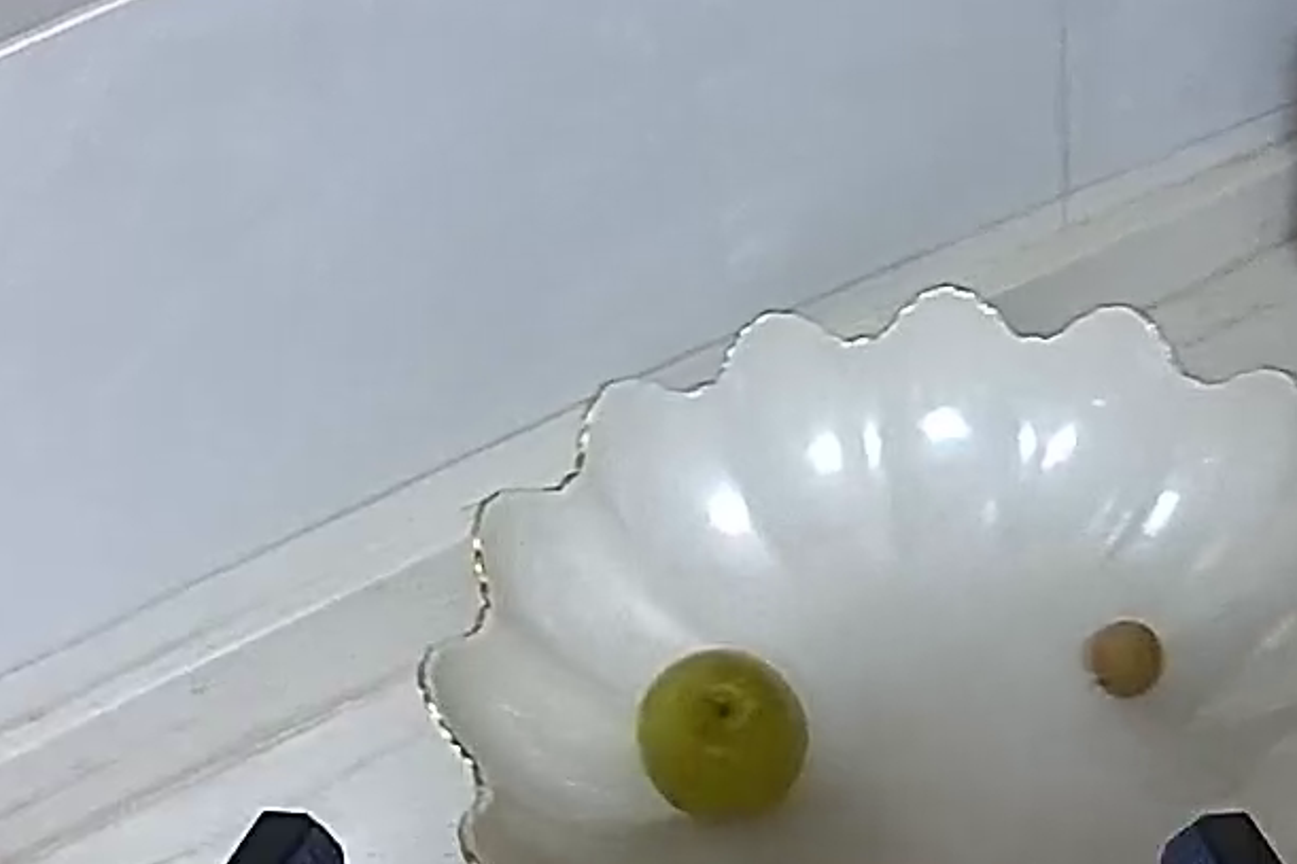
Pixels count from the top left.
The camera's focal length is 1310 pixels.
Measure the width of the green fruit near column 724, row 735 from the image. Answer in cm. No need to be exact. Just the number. 5
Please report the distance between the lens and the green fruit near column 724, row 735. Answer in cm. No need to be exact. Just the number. 35
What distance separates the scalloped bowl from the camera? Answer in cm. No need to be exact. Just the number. 45
